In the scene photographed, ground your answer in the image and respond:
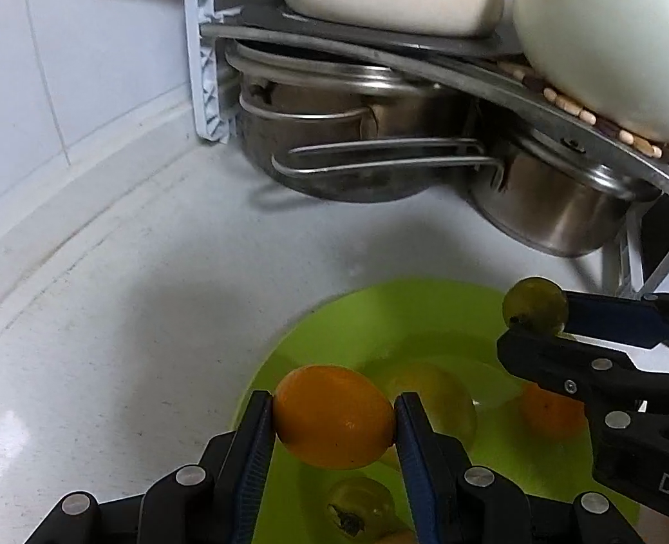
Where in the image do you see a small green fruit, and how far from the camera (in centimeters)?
[358, 506], 13.6 centimeters

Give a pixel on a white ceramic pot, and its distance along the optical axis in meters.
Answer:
(626, 38), 0.131 meters

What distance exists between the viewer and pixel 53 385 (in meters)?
0.183

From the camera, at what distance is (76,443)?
6.44 inches

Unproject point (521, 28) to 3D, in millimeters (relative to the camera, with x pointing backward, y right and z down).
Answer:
(-186, 111, -148)

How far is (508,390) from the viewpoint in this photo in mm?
200

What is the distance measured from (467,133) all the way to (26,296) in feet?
1.150

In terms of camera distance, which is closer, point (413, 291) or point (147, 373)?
point (147, 373)

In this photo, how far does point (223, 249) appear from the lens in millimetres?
265

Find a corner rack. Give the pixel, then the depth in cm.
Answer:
[468, 58], 21.6 cm

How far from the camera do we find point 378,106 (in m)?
0.237

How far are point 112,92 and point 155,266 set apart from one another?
150 mm

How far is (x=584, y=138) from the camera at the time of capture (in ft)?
0.588

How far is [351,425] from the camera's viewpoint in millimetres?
98

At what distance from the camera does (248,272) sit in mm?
253

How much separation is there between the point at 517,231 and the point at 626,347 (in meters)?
0.127

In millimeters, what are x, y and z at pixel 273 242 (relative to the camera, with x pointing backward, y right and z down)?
(-273, -42, -21)

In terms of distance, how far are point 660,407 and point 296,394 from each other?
3.95 inches

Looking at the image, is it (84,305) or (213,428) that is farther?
(84,305)

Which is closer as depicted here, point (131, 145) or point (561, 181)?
point (561, 181)

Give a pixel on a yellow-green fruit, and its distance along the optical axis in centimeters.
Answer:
(436,403), 15.0 centimeters

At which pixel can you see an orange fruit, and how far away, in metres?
[334,427], 0.098 metres
